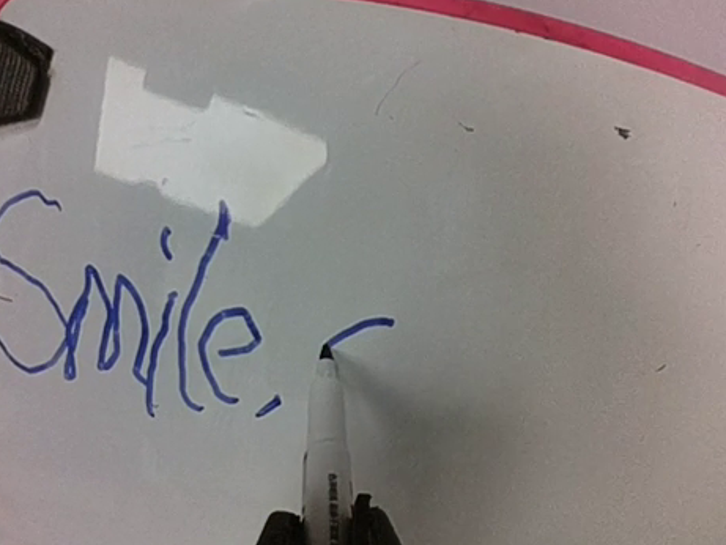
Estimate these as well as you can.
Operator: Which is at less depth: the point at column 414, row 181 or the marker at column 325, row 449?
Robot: The marker at column 325, row 449.
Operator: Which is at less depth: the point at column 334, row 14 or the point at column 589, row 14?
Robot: The point at column 334, row 14.
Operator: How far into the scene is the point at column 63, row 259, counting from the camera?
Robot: 5.4 in.
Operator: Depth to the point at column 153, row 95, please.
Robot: 5.0 in.
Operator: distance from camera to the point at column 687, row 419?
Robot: 5.8 in.
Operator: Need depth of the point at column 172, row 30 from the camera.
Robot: 4.9 in.
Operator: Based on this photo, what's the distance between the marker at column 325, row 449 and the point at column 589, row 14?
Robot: 19.3 in.
